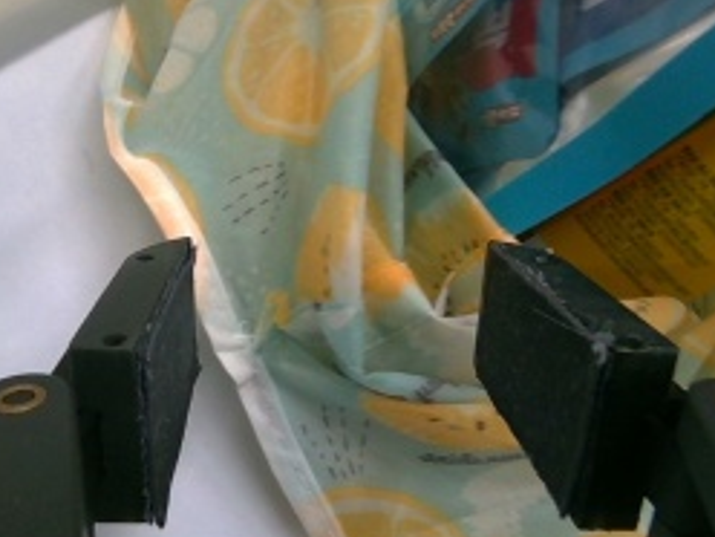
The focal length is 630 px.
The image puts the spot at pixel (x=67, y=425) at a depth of 0.062 m.
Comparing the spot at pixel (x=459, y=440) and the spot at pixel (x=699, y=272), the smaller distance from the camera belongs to the spot at pixel (x=459, y=440).
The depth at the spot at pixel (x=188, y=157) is 0.137 m.
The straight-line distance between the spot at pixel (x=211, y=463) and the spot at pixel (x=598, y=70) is 0.113 m.
